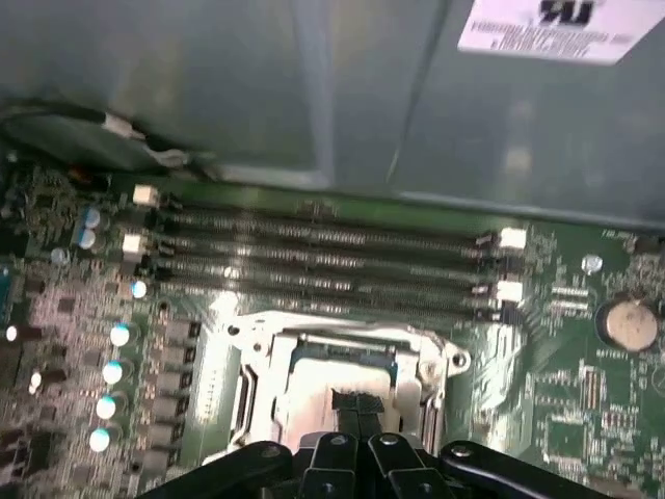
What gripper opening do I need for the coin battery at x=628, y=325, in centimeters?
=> 2.1
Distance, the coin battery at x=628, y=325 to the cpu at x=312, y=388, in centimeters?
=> 13.0
